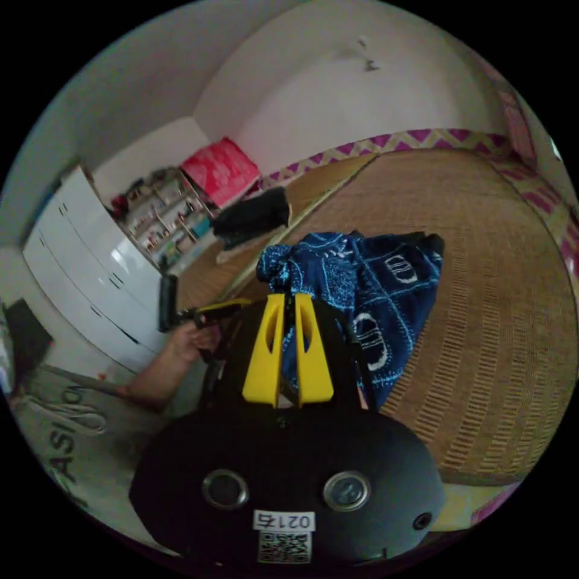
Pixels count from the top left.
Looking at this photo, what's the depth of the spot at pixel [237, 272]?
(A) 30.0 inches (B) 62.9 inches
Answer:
A
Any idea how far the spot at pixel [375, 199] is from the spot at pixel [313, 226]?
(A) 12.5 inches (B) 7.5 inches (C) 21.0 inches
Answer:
A
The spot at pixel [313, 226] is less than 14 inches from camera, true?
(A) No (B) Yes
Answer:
A
